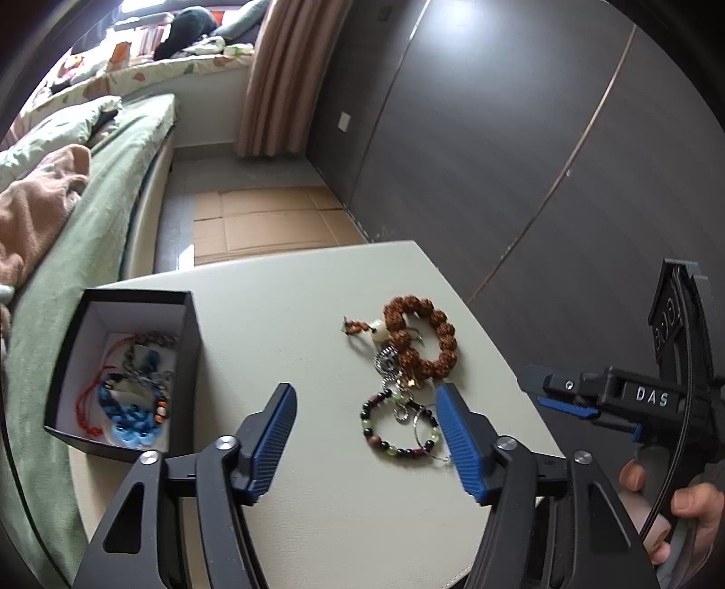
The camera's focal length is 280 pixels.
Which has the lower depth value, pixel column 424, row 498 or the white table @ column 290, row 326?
pixel column 424, row 498
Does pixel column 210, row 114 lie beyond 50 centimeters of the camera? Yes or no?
yes
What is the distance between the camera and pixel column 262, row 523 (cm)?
13.8 centimeters
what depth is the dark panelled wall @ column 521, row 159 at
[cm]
50.1 centimeters
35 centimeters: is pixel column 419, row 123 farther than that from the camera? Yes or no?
yes
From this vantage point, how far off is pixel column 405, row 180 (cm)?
85.9 centimeters
